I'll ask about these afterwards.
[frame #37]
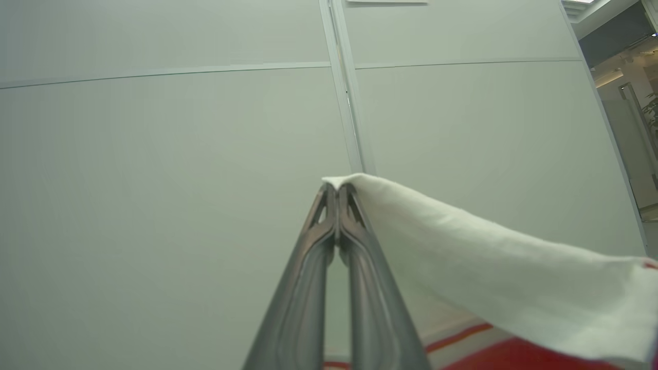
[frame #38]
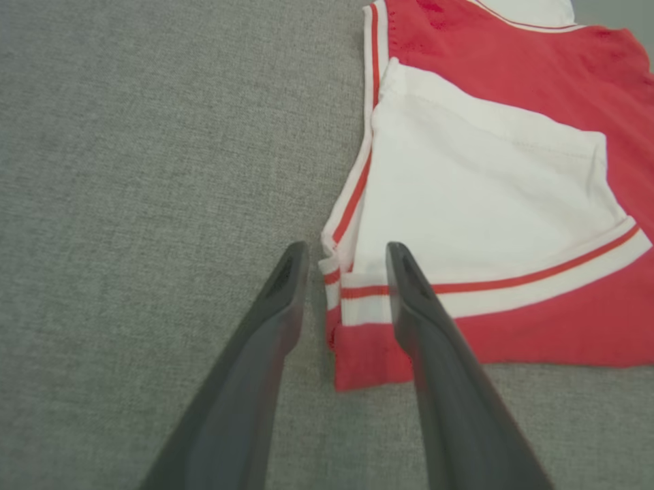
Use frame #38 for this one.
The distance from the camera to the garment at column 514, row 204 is 6 inches.
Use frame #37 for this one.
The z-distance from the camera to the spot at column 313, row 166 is 27 inches.
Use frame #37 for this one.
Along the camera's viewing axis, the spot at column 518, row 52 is 36 inches out.
